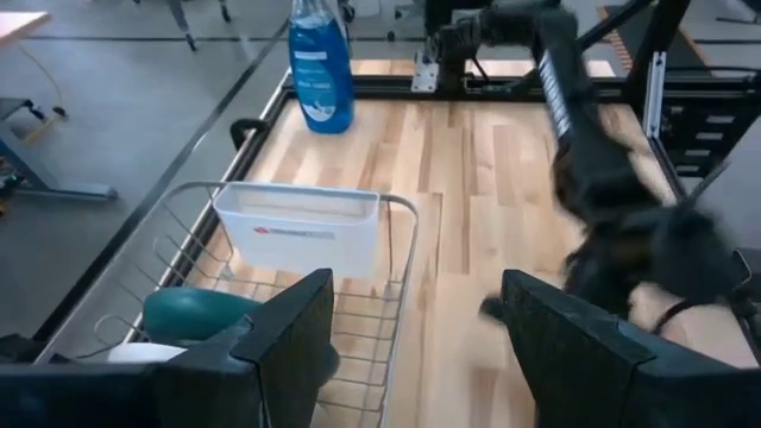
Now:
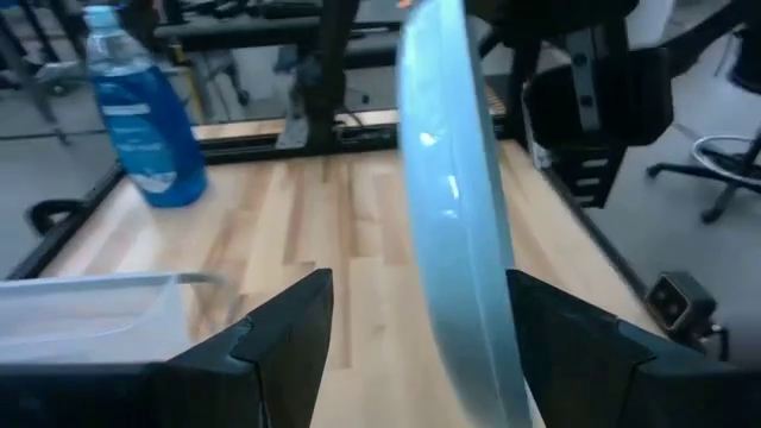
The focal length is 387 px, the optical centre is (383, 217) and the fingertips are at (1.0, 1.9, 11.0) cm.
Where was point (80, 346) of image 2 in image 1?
[322, 230]
